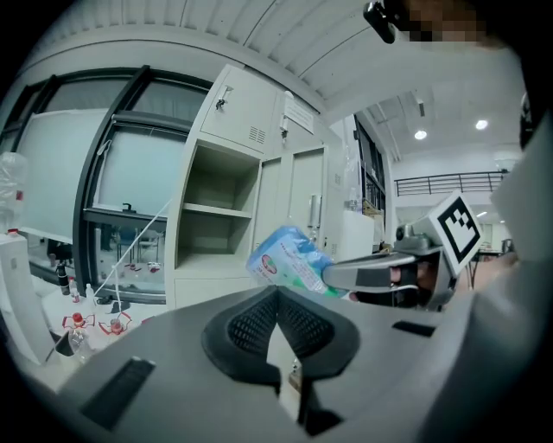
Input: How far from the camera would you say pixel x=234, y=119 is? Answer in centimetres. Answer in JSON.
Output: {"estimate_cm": 41.3}
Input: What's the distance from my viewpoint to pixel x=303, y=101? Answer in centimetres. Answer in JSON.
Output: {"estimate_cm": 131.1}
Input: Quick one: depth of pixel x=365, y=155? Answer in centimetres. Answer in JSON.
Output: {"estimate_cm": 323.0}
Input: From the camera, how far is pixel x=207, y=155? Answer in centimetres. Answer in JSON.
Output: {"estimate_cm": 46.0}
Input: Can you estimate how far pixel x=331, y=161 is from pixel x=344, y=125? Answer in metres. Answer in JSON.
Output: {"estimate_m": 1.943}
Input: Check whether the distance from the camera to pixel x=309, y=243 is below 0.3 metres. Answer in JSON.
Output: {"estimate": true}
